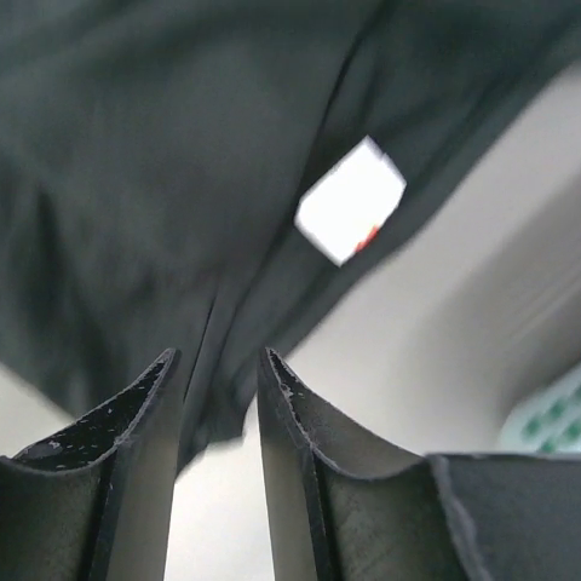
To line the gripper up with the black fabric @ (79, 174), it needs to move 0.049 metres to the left.
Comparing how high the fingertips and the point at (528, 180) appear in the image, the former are lower.
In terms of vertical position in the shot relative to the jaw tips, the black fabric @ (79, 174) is further up.
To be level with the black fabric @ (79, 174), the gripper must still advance 0.057 metres.
